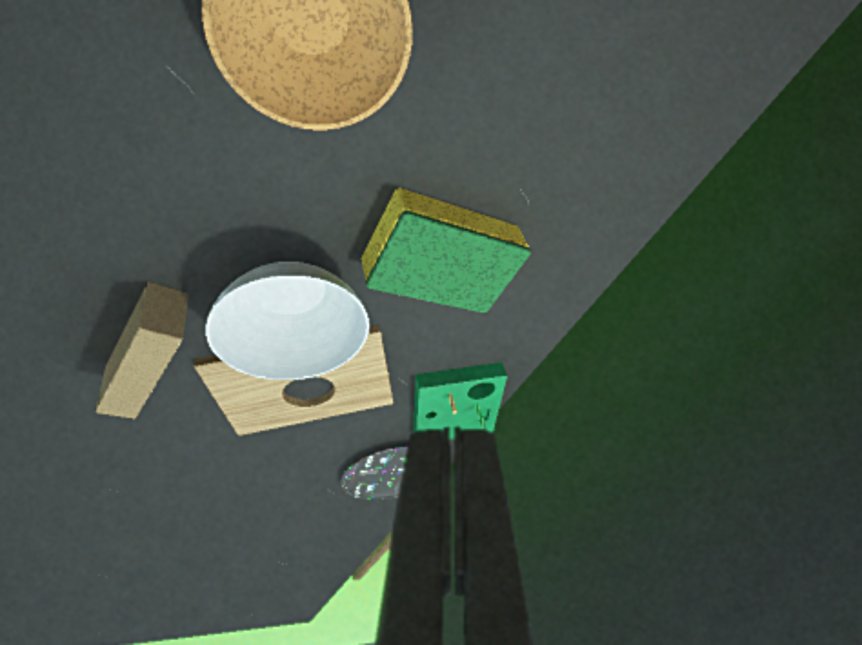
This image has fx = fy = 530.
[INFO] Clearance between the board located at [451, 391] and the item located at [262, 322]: 12.6 centimetres
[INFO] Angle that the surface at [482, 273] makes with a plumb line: 90°
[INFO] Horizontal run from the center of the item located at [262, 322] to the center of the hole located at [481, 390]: 24.3 centimetres
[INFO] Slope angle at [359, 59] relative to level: 42°
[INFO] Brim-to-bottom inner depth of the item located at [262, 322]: 4.6 centimetres
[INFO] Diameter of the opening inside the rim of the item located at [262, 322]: 11.3 centimetres
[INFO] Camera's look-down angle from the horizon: 41°
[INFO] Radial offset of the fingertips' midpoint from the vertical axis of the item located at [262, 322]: 21.5 centimetres
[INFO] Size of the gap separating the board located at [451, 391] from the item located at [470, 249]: 12.1 centimetres
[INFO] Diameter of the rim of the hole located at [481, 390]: 3.2 centimetres
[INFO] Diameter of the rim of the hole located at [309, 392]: 5.1 centimetres
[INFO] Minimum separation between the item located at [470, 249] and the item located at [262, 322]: 1.0 centimetres
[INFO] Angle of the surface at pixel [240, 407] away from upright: 90°
